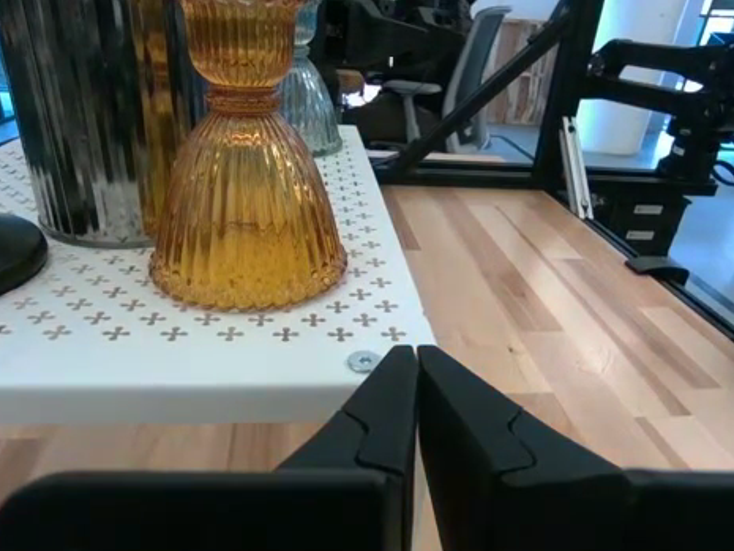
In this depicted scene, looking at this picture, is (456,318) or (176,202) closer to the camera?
(176,202)

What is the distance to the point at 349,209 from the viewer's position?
260mm

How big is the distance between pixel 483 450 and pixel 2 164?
0.322m

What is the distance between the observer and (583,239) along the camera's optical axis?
70.2cm

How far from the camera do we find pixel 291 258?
0.171 metres

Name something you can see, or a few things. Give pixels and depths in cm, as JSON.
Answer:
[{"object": "amber holder", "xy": [245, 166], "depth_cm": 16.4}]

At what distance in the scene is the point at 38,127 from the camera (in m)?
0.183

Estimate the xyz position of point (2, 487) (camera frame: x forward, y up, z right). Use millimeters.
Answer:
(277, -116, -200)

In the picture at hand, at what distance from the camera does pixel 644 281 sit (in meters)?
0.585

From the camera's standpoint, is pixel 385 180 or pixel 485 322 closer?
pixel 485 322

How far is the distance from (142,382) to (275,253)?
56 millimetres

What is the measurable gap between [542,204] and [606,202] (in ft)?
0.319

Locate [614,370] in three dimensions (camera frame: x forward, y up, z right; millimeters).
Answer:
(421, -79, 207)

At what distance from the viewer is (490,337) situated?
456 mm

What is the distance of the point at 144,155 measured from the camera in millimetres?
193

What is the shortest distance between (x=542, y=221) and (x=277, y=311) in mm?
657

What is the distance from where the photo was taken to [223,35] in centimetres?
15.5
